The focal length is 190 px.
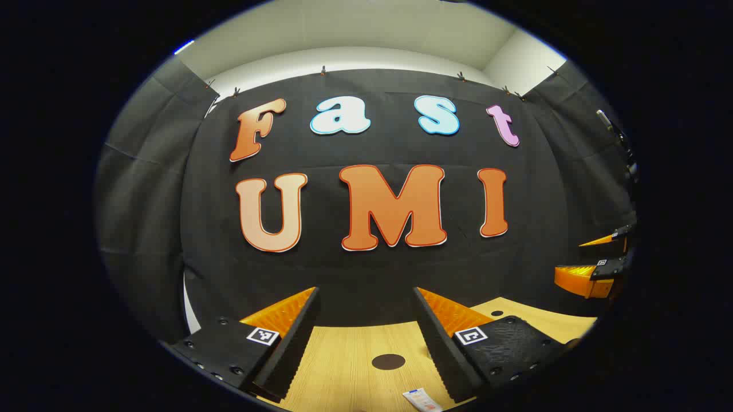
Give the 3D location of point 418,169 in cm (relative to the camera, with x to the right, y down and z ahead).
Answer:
(19.3, -16.4, 62.9)

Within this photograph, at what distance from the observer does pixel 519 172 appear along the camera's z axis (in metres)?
0.66

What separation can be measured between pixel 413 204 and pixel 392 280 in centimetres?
32.8

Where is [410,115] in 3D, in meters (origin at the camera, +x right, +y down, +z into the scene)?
(0.187, -0.442, 0.659)

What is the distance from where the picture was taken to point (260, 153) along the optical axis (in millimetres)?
646

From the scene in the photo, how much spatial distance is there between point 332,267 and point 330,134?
573 millimetres

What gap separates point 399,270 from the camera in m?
0.63

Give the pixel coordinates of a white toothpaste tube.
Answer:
(422,399)

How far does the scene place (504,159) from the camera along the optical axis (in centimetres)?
66.3

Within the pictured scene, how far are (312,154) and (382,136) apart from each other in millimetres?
280

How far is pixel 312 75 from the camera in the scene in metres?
0.68

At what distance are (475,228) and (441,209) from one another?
0.18m

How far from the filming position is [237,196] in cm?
63.4

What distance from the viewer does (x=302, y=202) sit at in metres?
0.63

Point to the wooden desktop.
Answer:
[343, 366]

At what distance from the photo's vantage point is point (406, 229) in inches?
24.81
